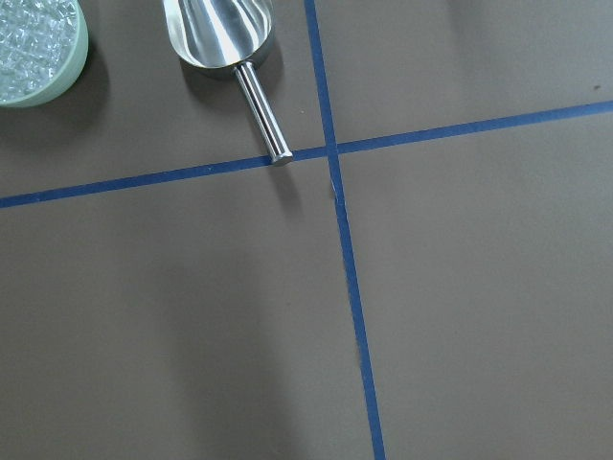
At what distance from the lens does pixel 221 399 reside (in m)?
0.411

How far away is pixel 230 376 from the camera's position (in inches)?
16.22

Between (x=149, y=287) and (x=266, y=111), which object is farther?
(x=149, y=287)

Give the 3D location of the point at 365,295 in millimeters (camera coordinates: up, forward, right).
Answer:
(-63, 413, 54)

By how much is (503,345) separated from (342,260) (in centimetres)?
16.6

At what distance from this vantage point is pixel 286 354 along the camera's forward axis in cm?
41.2

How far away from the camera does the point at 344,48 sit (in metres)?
0.426

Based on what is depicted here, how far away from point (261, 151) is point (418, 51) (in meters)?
0.178

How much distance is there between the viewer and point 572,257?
409 mm

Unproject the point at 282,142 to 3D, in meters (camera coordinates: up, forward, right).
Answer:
(0.072, 0.367, -0.021)

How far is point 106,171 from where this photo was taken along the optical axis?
0.426 meters

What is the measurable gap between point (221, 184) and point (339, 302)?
158mm

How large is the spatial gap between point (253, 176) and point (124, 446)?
0.278m

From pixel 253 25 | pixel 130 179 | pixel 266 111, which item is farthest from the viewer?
pixel 130 179

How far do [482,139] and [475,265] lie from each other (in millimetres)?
119

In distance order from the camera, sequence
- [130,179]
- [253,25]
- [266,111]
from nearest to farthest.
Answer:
[266,111] → [253,25] → [130,179]

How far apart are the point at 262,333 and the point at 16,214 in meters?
0.264

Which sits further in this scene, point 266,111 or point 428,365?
point 428,365

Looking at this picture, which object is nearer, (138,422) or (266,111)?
(266,111)

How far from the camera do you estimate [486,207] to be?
1.358 feet

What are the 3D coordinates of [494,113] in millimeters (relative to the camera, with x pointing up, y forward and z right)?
(109, 419, 177)

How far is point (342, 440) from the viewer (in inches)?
15.98

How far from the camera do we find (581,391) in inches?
15.83
